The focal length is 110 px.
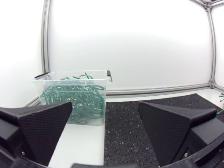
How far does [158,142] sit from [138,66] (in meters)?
0.586

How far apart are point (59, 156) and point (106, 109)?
286 millimetres

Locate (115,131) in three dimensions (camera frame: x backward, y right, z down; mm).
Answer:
(-313, 14, 151)

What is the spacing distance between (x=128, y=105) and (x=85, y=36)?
17.78 inches

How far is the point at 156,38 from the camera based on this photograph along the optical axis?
1.904ft

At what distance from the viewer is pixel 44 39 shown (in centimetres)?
50.2

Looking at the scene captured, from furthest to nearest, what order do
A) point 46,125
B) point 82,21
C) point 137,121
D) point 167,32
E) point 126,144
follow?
point 167,32
point 82,21
point 137,121
point 126,144
point 46,125

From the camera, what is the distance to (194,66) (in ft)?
2.105

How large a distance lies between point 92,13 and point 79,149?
26.24 inches

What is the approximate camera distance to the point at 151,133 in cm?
8.1

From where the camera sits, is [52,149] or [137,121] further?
[137,121]

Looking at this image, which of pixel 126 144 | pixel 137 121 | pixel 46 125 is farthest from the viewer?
pixel 137 121

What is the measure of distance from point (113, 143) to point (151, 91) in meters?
0.448

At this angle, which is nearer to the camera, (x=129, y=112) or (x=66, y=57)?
(x=129, y=112)

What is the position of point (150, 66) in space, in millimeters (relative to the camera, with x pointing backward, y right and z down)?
(-627, 246, -103)

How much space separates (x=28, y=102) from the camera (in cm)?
40.3

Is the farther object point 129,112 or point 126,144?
point 129,112

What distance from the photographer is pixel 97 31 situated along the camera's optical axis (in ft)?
1.826

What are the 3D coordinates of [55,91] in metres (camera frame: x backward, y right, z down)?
(-0.311, -0.185, 0.028)

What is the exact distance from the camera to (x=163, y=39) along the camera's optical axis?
0.583 meters

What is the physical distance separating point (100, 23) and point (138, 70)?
1.185 ft

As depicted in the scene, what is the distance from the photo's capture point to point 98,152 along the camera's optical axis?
0.785ft

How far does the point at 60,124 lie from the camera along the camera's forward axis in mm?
79
